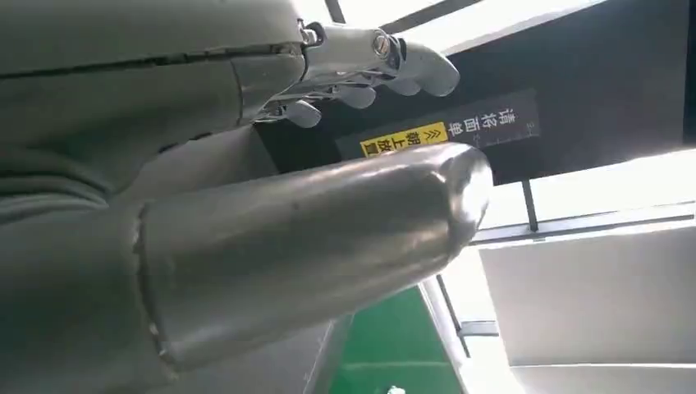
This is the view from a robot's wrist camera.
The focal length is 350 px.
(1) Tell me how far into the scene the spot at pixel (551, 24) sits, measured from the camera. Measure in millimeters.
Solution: 239 mm
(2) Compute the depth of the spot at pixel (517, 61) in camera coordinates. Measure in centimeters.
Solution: 25.6 cm
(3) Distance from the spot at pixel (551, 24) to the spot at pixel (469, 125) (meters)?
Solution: 0.088 m
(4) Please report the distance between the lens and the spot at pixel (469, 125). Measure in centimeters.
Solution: 29.0 cm
